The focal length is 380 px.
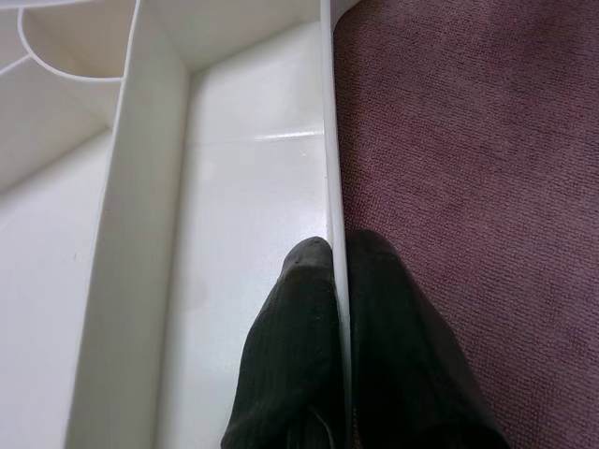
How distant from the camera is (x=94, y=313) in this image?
0.335ft

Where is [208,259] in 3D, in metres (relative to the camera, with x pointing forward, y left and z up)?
(0.138, 0.035, -0.013)

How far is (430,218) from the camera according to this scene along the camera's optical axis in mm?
115

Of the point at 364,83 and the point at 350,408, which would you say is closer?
the point at 350,408

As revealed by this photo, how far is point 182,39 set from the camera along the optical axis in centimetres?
15.8

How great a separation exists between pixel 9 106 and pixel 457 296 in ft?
0.59

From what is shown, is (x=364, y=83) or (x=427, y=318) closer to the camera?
(x=427, y=318)

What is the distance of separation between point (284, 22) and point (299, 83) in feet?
0.10

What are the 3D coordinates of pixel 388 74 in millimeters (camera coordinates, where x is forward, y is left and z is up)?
(135, -30, 54)

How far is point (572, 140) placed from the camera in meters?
0.12

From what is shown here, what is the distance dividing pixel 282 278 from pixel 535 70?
0.11 m

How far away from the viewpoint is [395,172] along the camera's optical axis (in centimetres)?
12.3

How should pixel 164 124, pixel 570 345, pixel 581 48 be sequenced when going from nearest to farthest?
pixel 570 345 → pixel 581 48 → pixel 164 124

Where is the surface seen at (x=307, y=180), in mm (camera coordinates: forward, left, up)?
(138, -1, 16)

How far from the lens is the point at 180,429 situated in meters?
0.12

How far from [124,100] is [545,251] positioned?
0.465 feet

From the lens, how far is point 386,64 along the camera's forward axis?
0.14 m

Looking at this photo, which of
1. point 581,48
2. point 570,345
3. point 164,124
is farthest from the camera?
point 164,124

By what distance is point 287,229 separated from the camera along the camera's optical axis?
13.2 centimetres

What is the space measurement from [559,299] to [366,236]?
55 mm

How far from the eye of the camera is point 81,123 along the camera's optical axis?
16.3cm

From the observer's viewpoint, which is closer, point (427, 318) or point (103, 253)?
point (427, 318)
